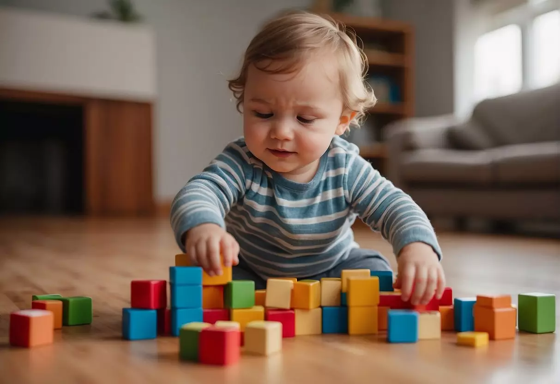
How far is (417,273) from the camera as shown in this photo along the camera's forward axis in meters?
0.80

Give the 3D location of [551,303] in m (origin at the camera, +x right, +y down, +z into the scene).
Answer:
(0.40, 0.16, 0.85)

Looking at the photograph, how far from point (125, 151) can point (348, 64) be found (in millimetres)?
4160

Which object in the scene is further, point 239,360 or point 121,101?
point 121,101

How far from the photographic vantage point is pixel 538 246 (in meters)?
2.38

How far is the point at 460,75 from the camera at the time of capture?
4.66 m

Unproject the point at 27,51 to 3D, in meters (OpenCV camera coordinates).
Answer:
(-1.92, -1.07, 4.40)

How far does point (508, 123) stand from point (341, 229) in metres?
2.85

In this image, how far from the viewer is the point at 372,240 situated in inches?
104

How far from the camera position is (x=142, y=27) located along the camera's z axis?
4746 mm

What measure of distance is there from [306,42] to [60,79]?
4056mm

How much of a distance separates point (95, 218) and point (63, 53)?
1.33 m

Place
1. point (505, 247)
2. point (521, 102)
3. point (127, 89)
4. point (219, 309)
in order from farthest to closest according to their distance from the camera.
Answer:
point (127, 89), point (521, 102), point (505, 247), point (219, 309)

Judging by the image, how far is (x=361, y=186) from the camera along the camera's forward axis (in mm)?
1041

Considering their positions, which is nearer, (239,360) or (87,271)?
(239,360)

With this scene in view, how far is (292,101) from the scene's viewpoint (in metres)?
0.92

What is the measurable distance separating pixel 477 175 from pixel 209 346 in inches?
108

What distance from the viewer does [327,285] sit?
2.76 ft

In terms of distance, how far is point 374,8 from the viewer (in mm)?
5484

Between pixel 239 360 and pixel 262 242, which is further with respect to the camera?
pixel 262 242

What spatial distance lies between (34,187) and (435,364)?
16.4 feet

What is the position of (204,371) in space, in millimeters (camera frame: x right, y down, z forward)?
(-81, 195, 625)

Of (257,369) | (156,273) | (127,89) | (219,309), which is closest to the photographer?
(257,369)
